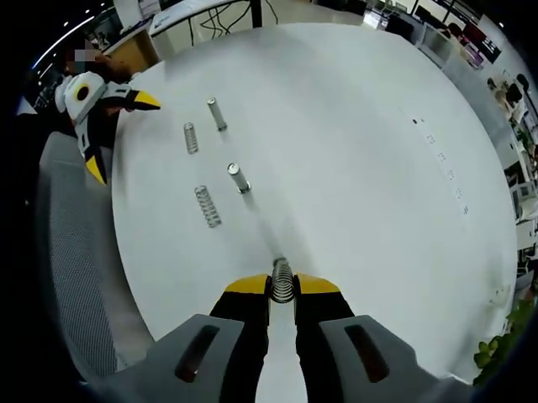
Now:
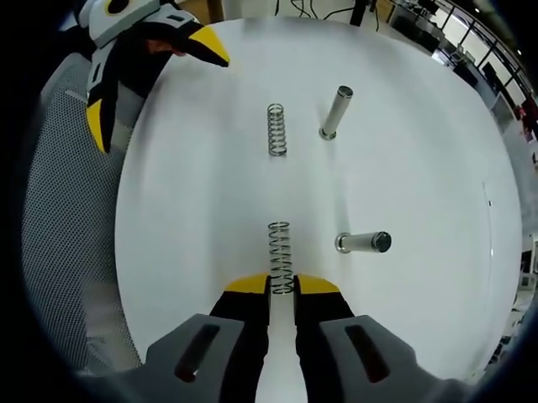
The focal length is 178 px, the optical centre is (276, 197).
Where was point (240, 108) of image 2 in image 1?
[173, 133]
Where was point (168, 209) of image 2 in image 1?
[147, 206]
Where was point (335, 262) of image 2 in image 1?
[244, 199]
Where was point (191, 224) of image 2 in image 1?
[160, 208]
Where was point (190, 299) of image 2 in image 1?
[169, 255]
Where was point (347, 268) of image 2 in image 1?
[254, 201]
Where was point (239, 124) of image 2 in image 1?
[174, 143]
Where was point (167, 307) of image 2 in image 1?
[158, 269]
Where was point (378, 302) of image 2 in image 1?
[291, 221]
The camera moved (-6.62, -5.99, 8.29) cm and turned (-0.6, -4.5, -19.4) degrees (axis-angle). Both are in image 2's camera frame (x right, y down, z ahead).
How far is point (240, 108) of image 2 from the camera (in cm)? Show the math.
In image 1: (173, 133)
Lens distortion: too large to triangulate
Depth by eye ≈ 16.5 cm
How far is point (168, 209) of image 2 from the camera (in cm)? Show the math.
In image 1: (147, 206)
Lens distortion: too large to triangulate
Depth by eye ≈ 13.8 cm
